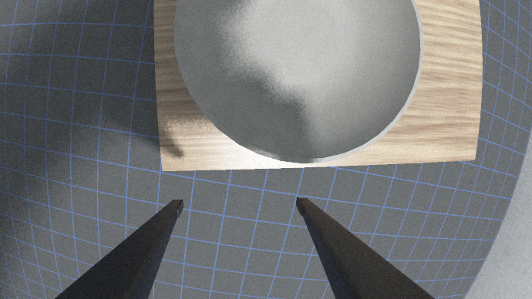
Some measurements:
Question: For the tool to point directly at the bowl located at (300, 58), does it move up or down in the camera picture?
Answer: Head up to aim at the bowl located at (300, 58).

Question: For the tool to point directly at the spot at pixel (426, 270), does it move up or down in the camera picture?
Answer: Head down to aim at the spot at pixel (426, 270).

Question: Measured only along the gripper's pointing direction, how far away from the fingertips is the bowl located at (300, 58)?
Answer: 5.2 cm along the approach axis.

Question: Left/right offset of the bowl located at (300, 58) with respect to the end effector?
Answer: Close to 4.2 cm to the right.

